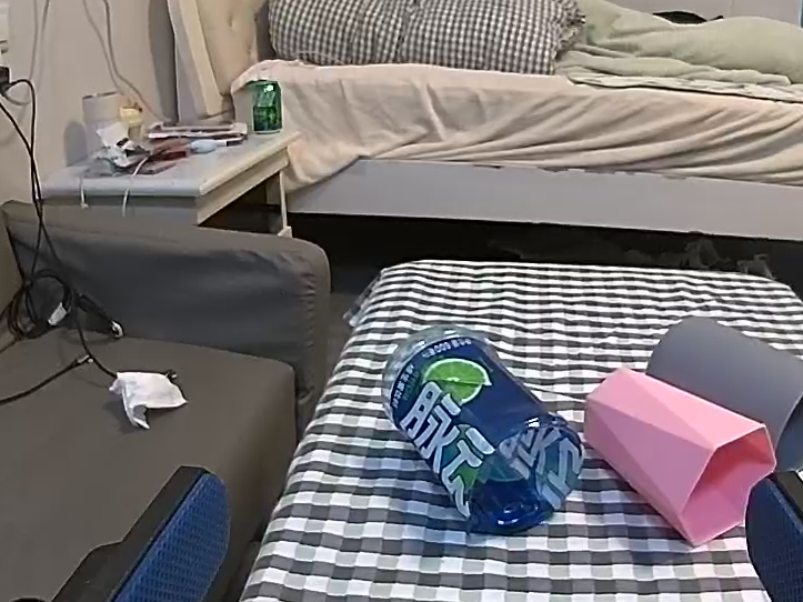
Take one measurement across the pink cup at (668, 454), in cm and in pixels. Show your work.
True size ≈ 5.9 cm
Edge pixels: (635, 490), (716, 405)
Apparent size = √((716 - 635)² + (490 - 405)²) = 117 px
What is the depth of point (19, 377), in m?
0.781
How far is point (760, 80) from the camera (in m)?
1.896
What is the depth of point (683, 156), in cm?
154.0
